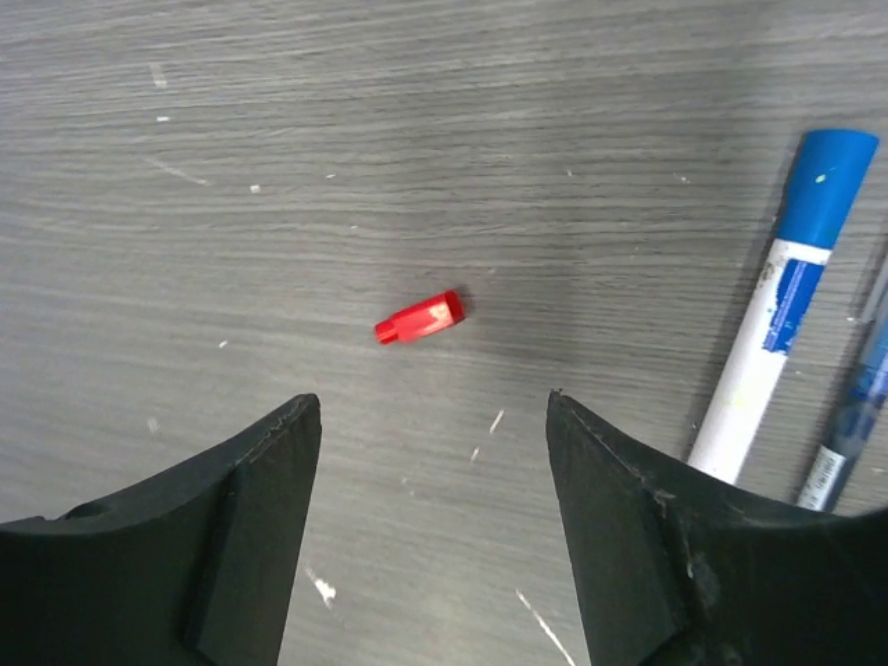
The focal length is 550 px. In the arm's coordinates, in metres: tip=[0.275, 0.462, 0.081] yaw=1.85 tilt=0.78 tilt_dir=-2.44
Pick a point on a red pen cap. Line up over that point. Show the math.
Red pen cap: at (433, 315)
Spot straight below the gripper: (492, 360)
Error right in the picture ≈ -0.018 m
Error up in the picture ≈ 0.018 m
Picture right, in the arm's axes = (cos(yaw), sin(yaw)) = (cos(1.85), sin(1.85)) = (-0.276, 0.961)
Picture up, in the arm's axes = (-sin(yaw), cos(yaw)) = (-0.961, -0.276)
Move = error right × picture right + error up × picture up = -0.018 × (-0.276, 0.961) + 0.018 × (-0.961, -0.276) = (-0.012, -0.022) m
Goal = tip + move = (0.275, 0.462) + (-0.012, -0.022) = (0.263, 0.440) m
Length of the move = √((-0.012)² + (-0.022)²) = 0.025 m
Lined up before moving (within 0.02 m)? 0.025 ≥ 0.02, so no
